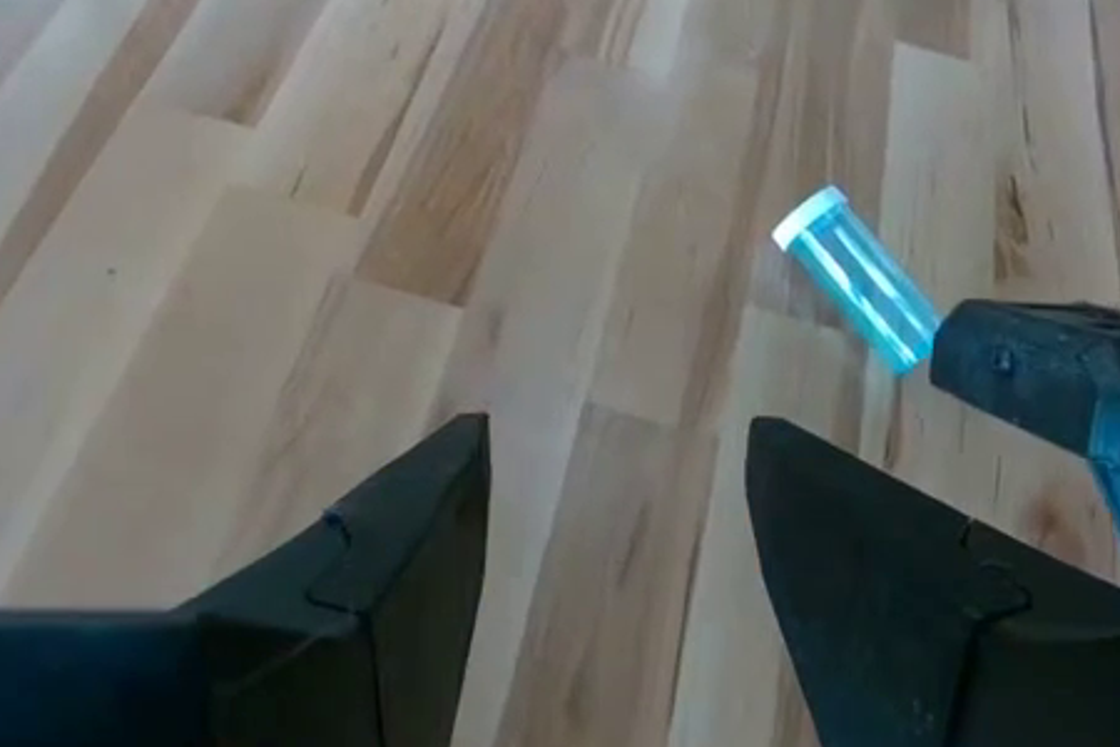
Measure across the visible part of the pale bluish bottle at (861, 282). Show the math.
Actual span ~ 2.3 cm
Edges: (836, 305), (891, 257)
Span in pixels = sqrt((891 - 836)**2 + (305 - 257)**2) = 73 px
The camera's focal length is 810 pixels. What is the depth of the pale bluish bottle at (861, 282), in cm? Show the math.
Distance from the camera = focal length * actual span / span in pixels = 810 * 2.3 / 73 = 25.5 cm
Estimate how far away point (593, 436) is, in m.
0.247
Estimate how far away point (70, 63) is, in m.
0.283
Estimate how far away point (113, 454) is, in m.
0.228
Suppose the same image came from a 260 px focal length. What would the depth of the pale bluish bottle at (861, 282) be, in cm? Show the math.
Distance from the camera = focal length * actual span / span in pixels = 260 * 2.3 / 73 = 8.2 cm
